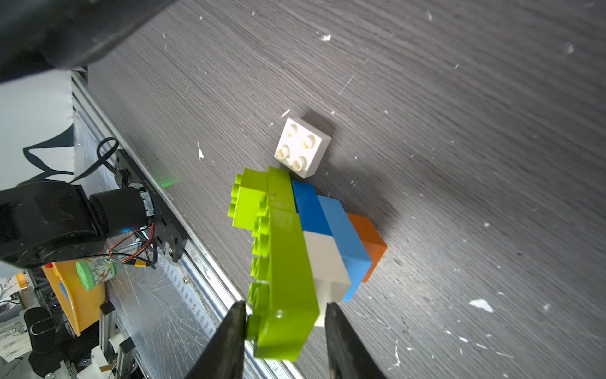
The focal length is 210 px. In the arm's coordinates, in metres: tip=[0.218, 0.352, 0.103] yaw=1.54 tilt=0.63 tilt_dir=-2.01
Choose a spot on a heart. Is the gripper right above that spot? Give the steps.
Heart: at (285, 256)
Going straight down, the gripper lands at: (306, 313)
Error right in the image: about -0.011 m
Error up in the image: about 0.024 m
Image right, in the arm's axes = (cos(yaw), sin(yaw)) = (cos(1.54), sin(1.54)) = (0.031, 1.000)
Image up, in the arm's axes = (-sin(yaw), cos(yaw)) = (-1.000, 0.031)
Move = error right * image right + error up * image up = -0.011 * (0.031, 1.000) + 0.024 * (-1.000, 0.031) = (-0.024, -0.010) m
Target = tip + move = (0.218, 0.352) + (-0.024, -0.010) = (0.194, 0.342) m
Distance to move = sqrt((-0.024)^2 + (-0.010)^2) = 0.026 m
Lined up (within 0.02 m)? 0.026 >= 0.02, so no
